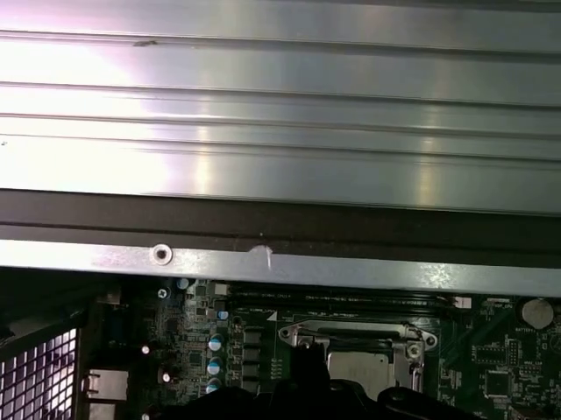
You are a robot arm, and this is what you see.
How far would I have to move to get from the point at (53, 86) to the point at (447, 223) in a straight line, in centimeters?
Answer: 29.5
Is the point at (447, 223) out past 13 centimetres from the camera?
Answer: no
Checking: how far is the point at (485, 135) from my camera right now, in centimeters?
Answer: 25.6
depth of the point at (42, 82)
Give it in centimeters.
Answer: 26.1
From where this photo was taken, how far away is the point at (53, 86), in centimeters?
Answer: 26.1
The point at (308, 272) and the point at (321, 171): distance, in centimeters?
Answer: 19.6
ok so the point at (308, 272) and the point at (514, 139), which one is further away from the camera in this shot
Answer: point at (514, 139)
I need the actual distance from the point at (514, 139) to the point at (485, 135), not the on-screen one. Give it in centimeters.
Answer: 2.2
